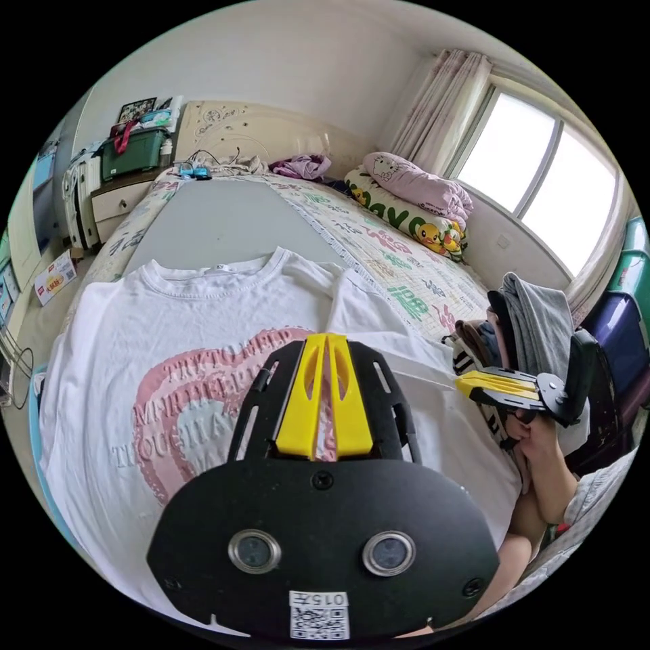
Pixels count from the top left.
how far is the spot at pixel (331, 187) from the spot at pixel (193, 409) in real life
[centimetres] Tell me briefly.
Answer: About 186.4 centimeters, straight-line.
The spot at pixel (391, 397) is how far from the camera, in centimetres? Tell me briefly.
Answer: Estimated at 7.7 centimeters.
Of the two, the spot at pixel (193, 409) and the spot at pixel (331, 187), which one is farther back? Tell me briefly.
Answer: The spot at pixel (331, 187) is the more distant one.
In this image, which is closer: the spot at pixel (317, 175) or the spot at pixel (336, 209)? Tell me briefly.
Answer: The spot at pixel (336, 209) is closest.
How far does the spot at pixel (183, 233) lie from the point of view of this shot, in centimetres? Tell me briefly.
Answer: It's 32.6 centimeters away.
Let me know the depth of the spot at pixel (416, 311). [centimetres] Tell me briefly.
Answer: About 42.5 centimeters.
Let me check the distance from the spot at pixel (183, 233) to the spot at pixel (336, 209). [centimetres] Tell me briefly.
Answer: I'd say 76.2 centimeters.
